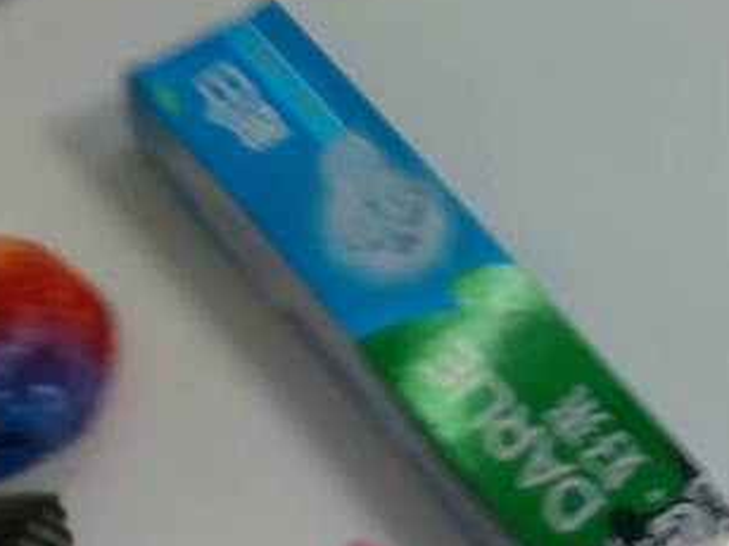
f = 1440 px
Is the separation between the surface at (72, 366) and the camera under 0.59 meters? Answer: yep
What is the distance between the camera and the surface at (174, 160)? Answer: 0.446 meters
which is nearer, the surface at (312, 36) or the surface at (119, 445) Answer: the surface at (119, 445)
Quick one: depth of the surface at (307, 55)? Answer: 0.451 meters
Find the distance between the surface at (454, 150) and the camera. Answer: 0.486 meters
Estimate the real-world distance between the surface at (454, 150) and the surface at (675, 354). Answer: 0.100 meters
